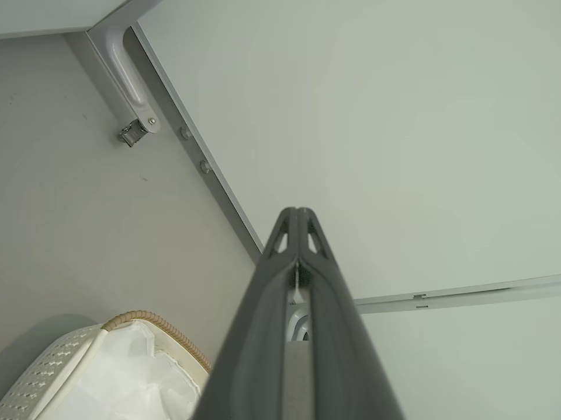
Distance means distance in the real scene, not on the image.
The straight-line distance between the point at x=73, y=175 and the point at x=449, y=19 is 64 cm.
The straight-line distance between the point at x=344, y=202 and the point at x=53, y=111 is 57 cm.
The estimated distance from the point at x=180, y=370 to the point at x=6, y=342 is 22 cm.
In camera coordinates, the point at x=344, y=202 has a depth of 67 cm.
In camera coordinates, the point at x=6, y=342 has a depth of 34 cm.
In this photo, of the point at x=468, y=288 and the point at x=53, y=111, the one closer to the camera is the point at x=53, y=111.
The distance from the camera to the point at x=73, y=175 is 45 cm.
